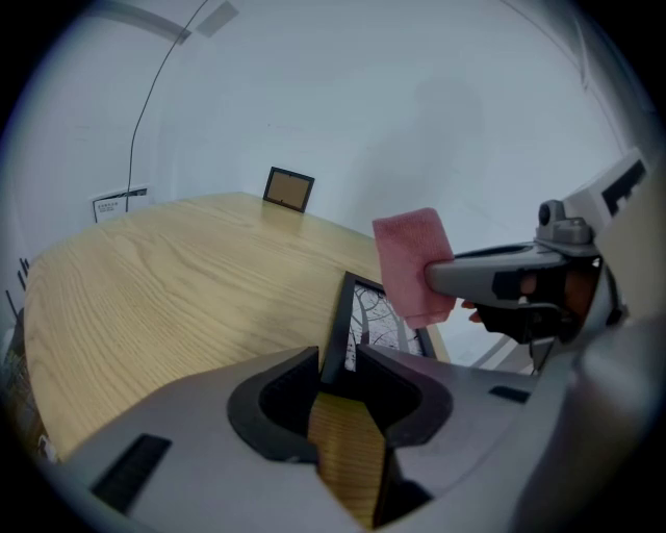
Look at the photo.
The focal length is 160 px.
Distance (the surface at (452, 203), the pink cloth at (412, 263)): 426 mm.
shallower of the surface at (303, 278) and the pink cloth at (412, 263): The pink cloth at (412, 263).
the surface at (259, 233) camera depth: 259 mm.
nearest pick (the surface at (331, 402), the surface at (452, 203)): The surface at (331, 402).
